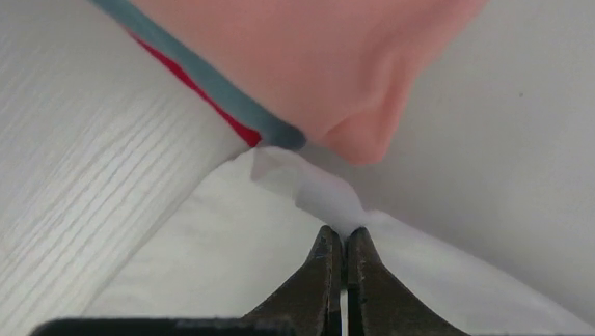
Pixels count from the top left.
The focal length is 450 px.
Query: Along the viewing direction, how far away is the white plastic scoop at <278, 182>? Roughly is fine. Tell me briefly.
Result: The camera can't see the white plastic scoop from here.
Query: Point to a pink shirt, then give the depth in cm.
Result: <315, 15>, 17 cm
